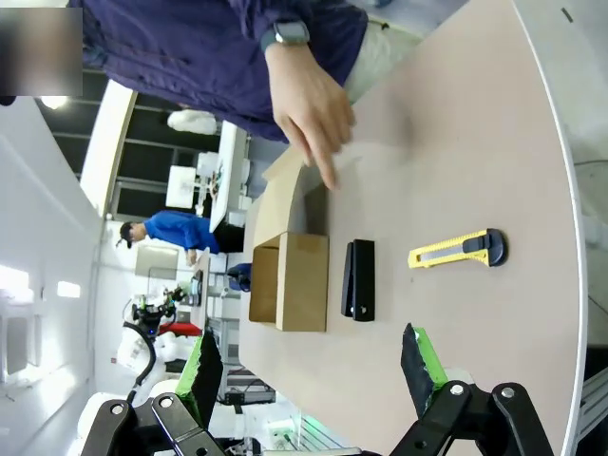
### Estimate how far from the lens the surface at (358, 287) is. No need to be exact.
~19 inches

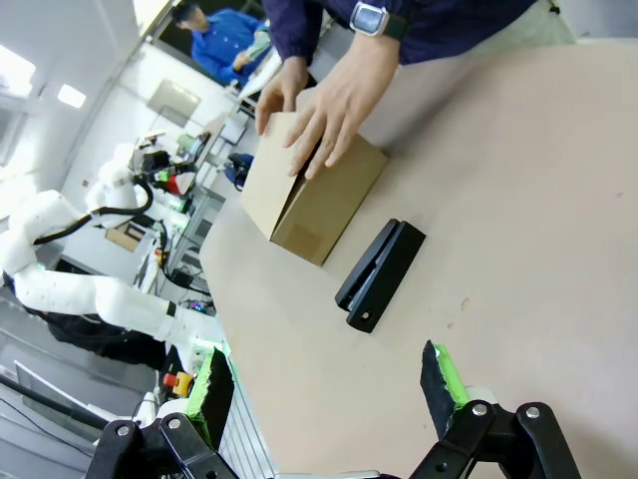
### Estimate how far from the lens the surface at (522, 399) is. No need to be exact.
~9 inches

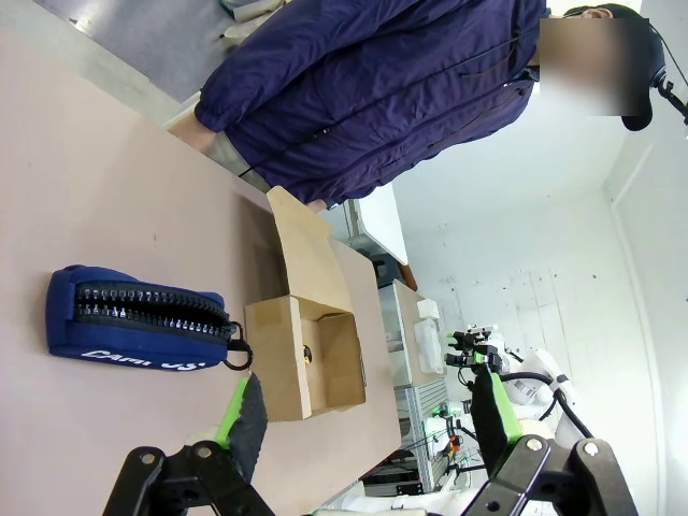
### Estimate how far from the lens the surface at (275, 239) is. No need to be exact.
~29 inches

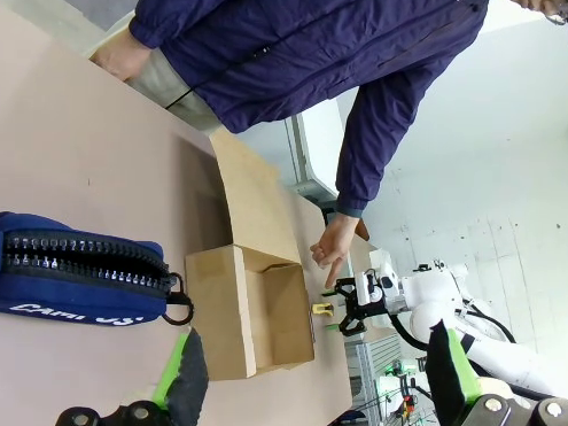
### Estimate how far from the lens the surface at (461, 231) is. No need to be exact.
~128 inches

